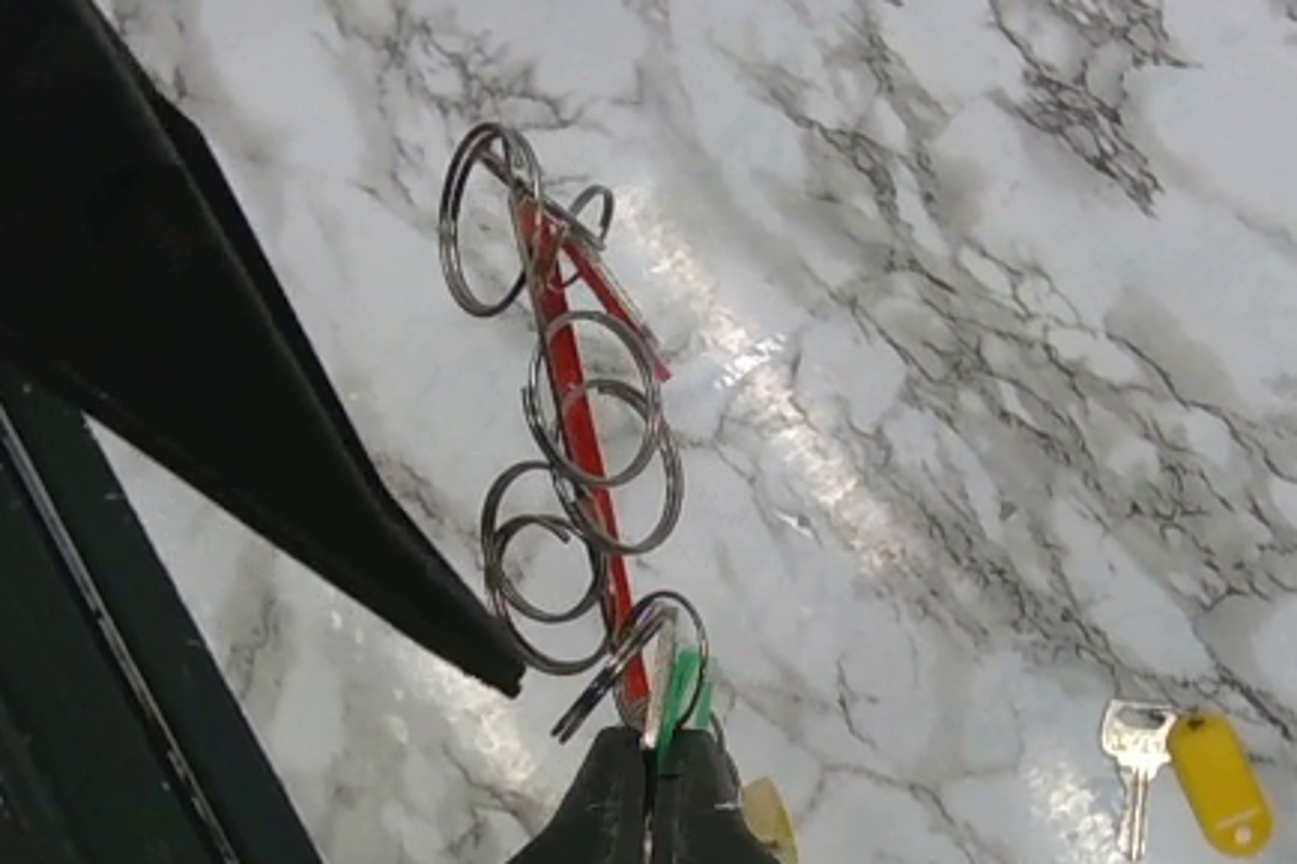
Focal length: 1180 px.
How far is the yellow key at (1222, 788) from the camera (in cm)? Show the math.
Real size: about 4.8 cm
Endpoints: (1189, 716), (1252, 852)
Size in pixels = sqrt((1252 - 1189)^2 + (852 - 716)^2) = 150 px
Depth = focal length * real size / size in pixels = 1180 * 4.8 / 150 = 37.8 cm
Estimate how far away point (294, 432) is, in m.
0.106
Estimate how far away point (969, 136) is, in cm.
42.6
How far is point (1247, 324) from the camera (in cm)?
40.3
